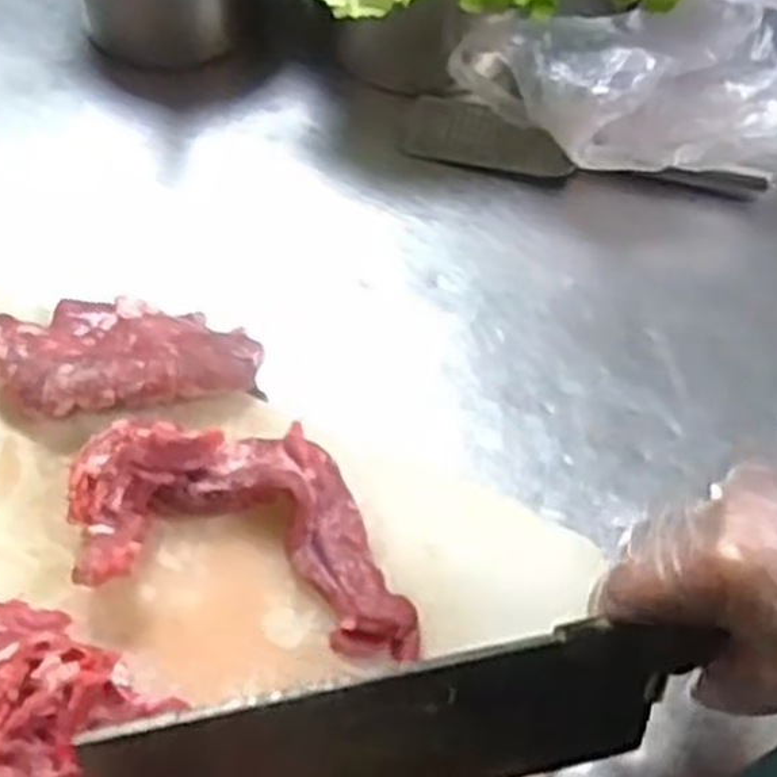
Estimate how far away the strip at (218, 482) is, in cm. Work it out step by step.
Endpoints: (68, 516), (417, 612)
Actual size ≈ 15.7 cm
Size in pixels = √((417 - 68)² + (612 - 516)²) = 362 px
Focal length ≈ 1080 px
Distance = focal length × actual size / size in pixels = 1080 × 15.7 / 362 = 46.8 cm
